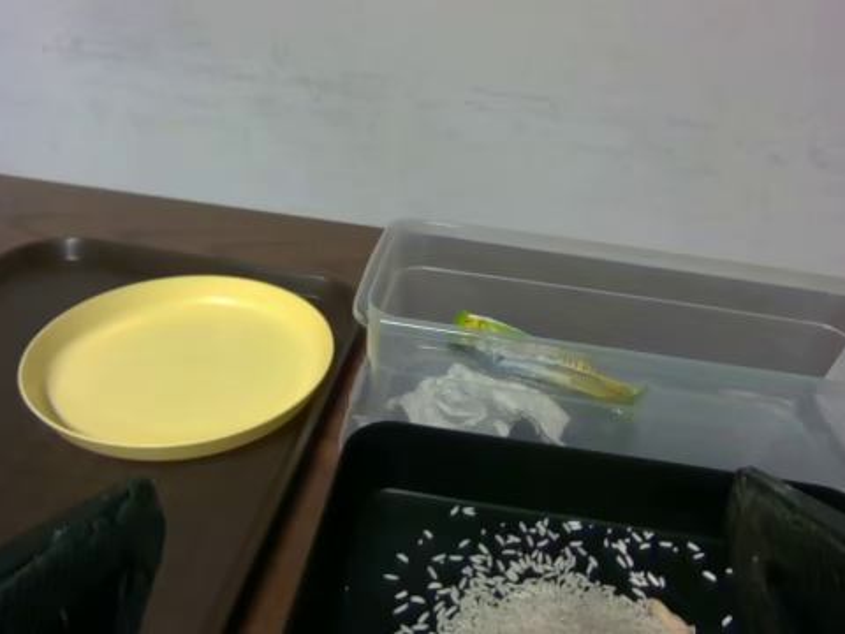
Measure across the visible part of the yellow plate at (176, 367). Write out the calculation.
Physical size ~ 18.1 cm
Edges: (20, 368), (328, 368)
Size in the image = 328 - 20 = 308 px
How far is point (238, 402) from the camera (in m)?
0.35
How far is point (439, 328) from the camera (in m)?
0.30
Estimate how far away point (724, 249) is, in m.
0.58
